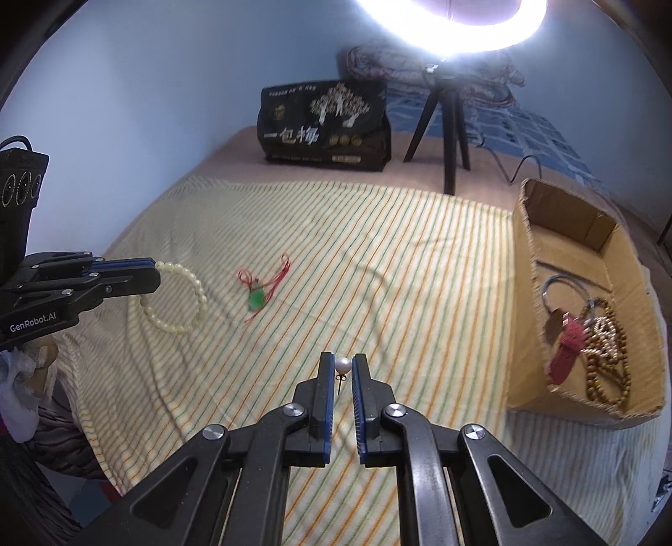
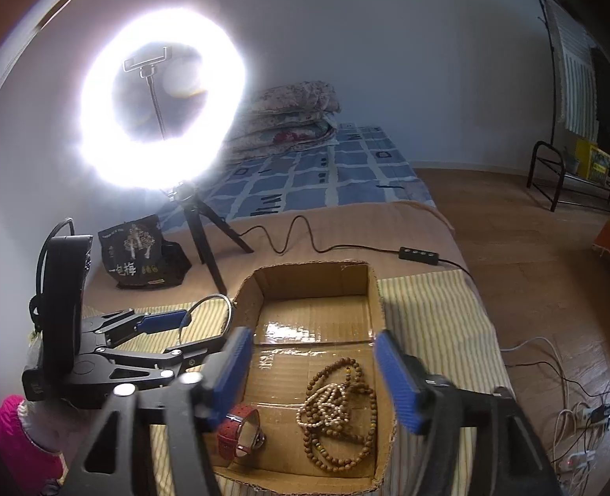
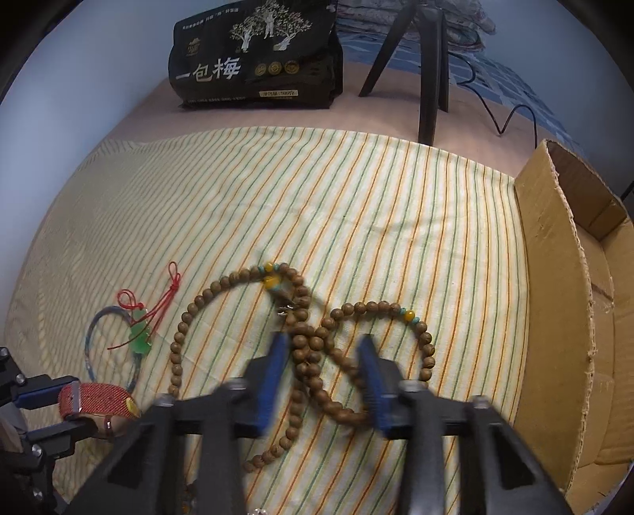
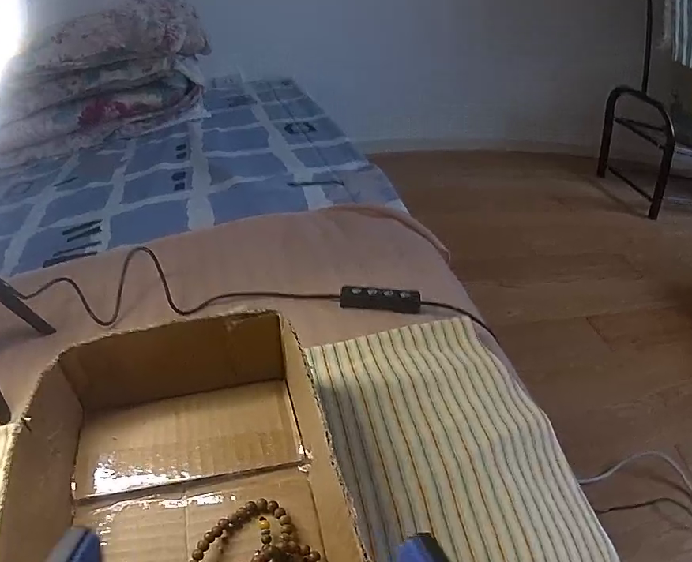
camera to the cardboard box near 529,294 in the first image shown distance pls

Estimated at 15.4 centimeters.

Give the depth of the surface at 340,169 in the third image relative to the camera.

It's 17.4 centimeters away.

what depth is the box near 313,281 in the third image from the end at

I'd estimate 33.2 centimeters.

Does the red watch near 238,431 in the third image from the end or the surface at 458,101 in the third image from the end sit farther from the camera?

The surface at 458,101 in the third image from the end is the more distant one.

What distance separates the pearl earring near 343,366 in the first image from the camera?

Estimated at 12.0 centimeters.

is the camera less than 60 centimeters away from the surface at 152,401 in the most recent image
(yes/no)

Yes

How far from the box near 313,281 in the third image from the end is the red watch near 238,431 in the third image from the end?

roughly 21.6 centimeters

